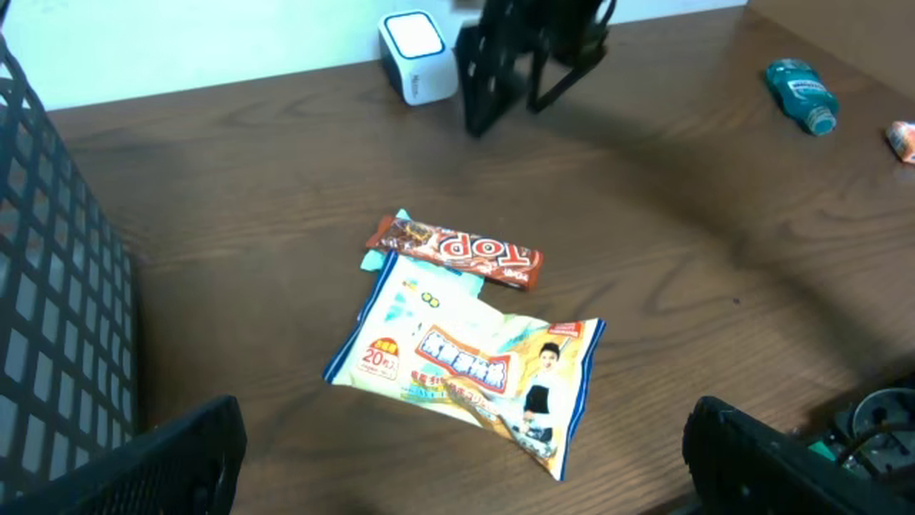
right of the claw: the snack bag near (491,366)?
yes
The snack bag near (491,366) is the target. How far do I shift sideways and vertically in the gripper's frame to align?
26 mm right / 187 mm down
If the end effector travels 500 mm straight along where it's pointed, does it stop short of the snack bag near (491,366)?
no
